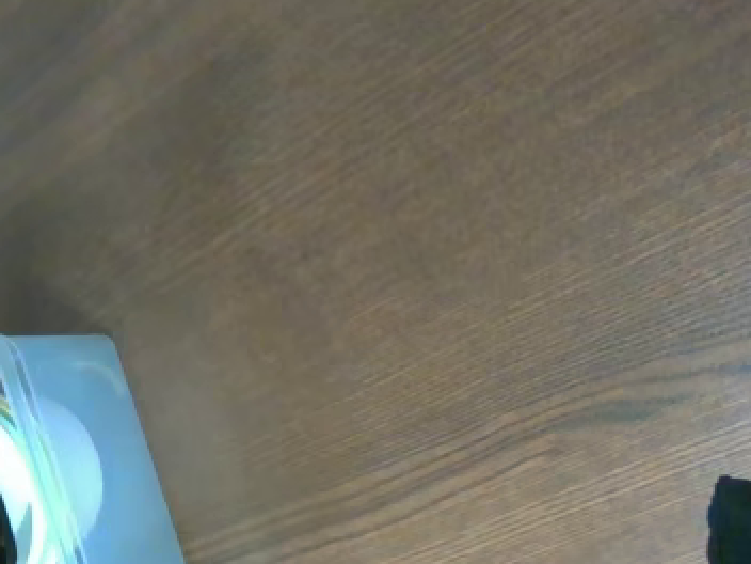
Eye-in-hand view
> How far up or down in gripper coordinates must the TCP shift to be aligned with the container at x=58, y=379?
Go 13 centimeters down.
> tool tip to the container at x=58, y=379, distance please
Distance is 30 centimeters.
